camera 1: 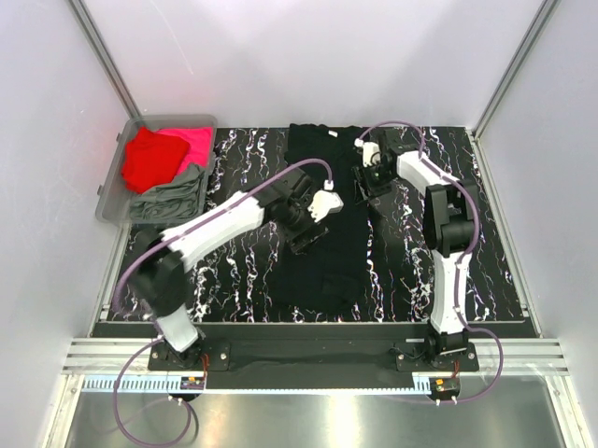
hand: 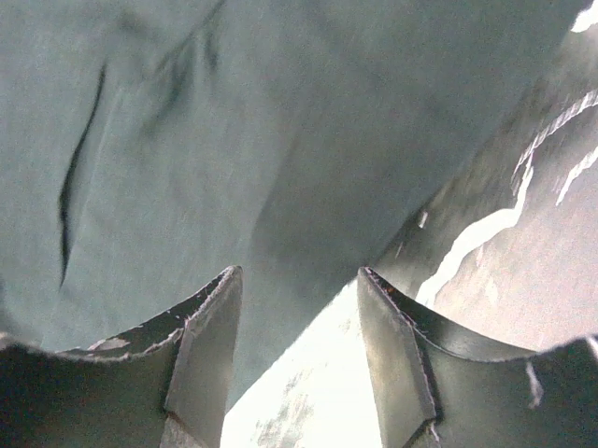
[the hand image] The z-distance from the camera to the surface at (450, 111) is 12.5 centimeters.
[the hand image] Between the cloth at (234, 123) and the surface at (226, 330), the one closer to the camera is the surface at (226, 330).
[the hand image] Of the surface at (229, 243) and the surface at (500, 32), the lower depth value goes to the surface at (500, 32).
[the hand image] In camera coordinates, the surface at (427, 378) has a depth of 6.8 centimeters.
